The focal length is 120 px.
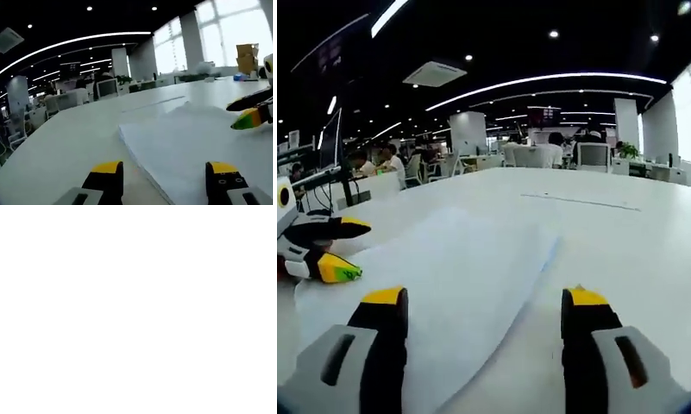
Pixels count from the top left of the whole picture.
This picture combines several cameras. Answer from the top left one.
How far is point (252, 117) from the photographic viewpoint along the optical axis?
123 millimetres

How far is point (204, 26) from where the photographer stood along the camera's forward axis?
220.8 cm

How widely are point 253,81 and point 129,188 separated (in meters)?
1.221

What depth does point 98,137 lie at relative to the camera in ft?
0.886

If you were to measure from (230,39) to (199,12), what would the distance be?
45.35 inches

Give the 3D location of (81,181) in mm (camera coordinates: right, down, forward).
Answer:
(-81, 104, 131)

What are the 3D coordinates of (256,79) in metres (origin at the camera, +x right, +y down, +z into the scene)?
(1.045, -0.222, 0.693)

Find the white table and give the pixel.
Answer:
(58, 141)

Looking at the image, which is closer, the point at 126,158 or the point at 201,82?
the point at 126,158

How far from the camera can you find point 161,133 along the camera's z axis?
0.755 ft

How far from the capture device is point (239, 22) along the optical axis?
1386 millimetres

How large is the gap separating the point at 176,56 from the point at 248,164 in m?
3.941

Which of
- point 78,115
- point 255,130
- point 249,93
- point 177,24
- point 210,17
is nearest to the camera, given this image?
point 255,130

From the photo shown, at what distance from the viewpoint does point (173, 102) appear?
46.9 cm

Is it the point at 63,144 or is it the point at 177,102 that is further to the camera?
the point at 177,102

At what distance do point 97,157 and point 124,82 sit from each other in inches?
144.45

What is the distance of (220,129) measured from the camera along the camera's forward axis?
183 millimetres

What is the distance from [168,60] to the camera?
3964 mm
